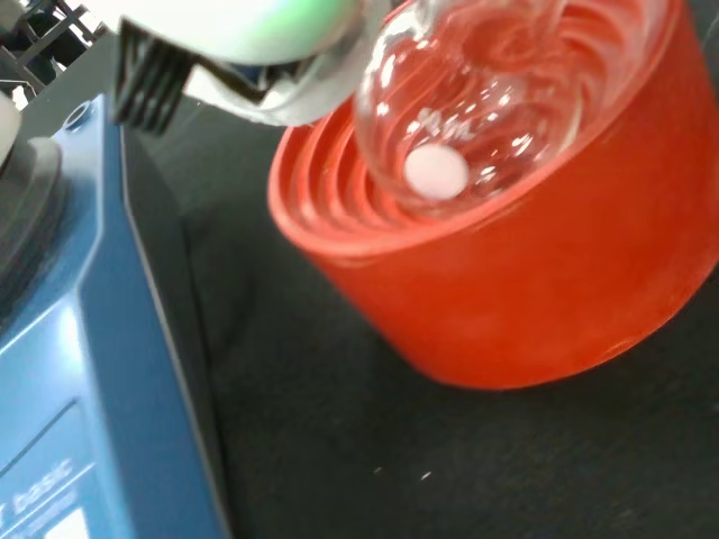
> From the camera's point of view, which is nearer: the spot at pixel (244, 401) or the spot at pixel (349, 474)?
the spot at pixel (349, 474)
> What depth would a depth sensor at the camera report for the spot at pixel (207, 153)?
32.6 centimeters
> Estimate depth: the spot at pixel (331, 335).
19.3 centimeters
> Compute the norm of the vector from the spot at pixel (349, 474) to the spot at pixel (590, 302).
6.8 centimeters
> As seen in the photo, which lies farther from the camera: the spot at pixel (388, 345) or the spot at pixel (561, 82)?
the spot at pixel (388, 345)
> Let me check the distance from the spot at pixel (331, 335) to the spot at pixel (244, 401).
3.2 centimeters
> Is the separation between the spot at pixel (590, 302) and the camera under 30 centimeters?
yes
